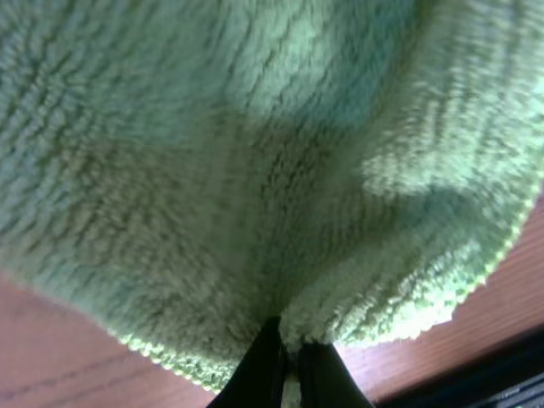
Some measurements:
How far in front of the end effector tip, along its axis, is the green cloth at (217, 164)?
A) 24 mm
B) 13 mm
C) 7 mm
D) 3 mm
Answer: A) 24 mm
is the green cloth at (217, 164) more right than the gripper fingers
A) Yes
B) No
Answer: B) No
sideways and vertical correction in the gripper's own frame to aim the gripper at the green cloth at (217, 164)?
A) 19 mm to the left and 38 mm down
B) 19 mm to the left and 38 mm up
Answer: B) 19 mm to the left and 38 mm up
